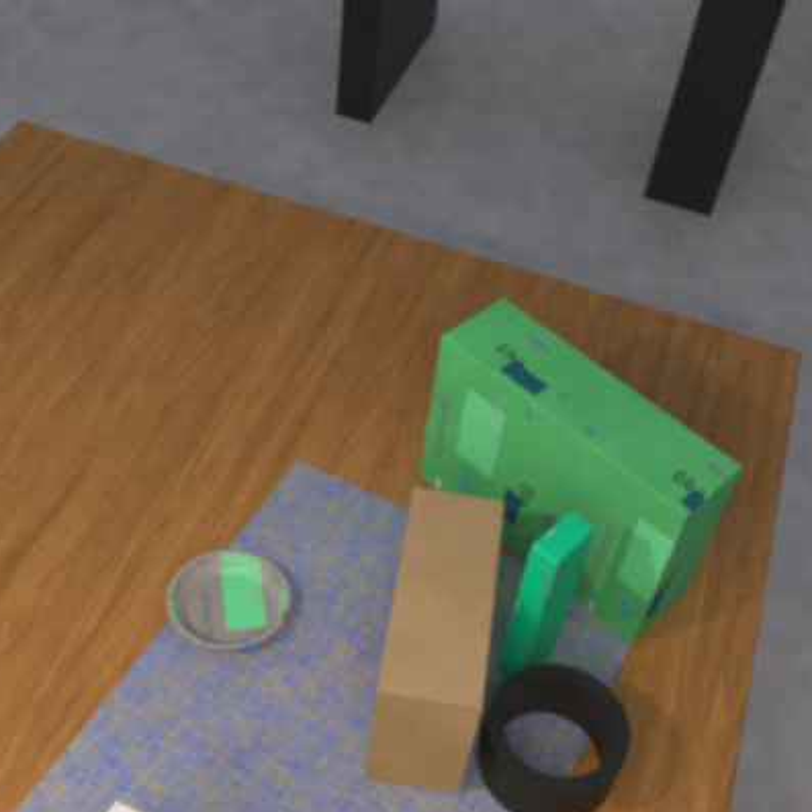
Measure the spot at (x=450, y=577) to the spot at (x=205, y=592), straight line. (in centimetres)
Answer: roughly 21.1 cm
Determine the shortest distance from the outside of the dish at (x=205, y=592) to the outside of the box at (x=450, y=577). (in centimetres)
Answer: roughly 7.5 cm
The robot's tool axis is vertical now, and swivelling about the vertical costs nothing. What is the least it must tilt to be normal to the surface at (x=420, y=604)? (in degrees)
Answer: roughly 0°
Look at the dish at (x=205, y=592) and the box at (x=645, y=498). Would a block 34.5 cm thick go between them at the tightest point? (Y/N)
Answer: N
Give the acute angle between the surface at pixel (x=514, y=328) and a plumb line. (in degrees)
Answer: roughly 90°
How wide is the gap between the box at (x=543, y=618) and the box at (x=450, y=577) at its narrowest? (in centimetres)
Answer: roughly 1.7 cm
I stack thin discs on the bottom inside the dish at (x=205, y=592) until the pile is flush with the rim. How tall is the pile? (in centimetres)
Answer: roughly 1.1 cm
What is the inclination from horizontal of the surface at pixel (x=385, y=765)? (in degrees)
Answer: roughly 90°
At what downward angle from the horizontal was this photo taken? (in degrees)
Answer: roughly 45°
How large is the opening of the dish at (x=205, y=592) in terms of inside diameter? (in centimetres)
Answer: roughly 8.2 cm
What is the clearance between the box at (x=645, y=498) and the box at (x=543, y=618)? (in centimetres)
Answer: roughly 5.3 cm
